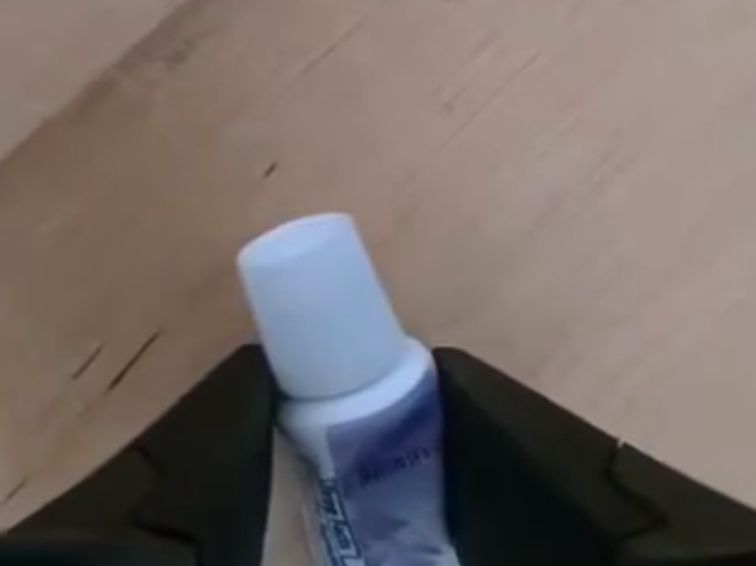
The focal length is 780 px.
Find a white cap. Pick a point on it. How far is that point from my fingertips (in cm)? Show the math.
Where the fingertips would meet: pixel (355, 390), depth: about 11.0 cm
White cap: pixel (309, 283), depth: about 9.3 cm
Ahead = object depth - fingertip depth = 9.3 - 11.0 = -1.7 cm
Right of the fingertips: about -0.7 cm
Down from the fingertips: about -1.6 cm
Total distance = sqrt(ahead^2 + right^2 + down^2) = sqrt((-1.7)^2 + (-0.7)^2 + (-1.6)^2) = 2.4 cm
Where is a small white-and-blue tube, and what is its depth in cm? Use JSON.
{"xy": [364, 463], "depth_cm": 9.4}
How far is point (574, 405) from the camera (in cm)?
12.0
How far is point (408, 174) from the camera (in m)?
0.110
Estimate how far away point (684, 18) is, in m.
0.115
